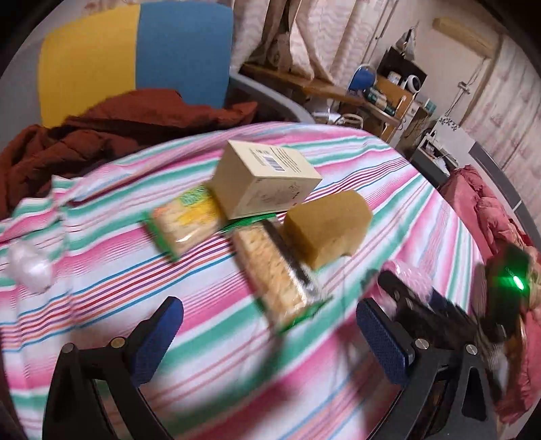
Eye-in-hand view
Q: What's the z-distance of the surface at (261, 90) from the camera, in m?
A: ~0.569 m.
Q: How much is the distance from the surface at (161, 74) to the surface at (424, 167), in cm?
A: ~258.3 cm.
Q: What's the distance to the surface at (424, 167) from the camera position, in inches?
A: ~71.6 in.
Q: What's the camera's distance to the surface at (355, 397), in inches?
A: ~4.9 in.
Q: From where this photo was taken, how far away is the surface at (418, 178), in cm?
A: ~45.0 cm.
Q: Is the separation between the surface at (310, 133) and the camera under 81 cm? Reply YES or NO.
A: YES.
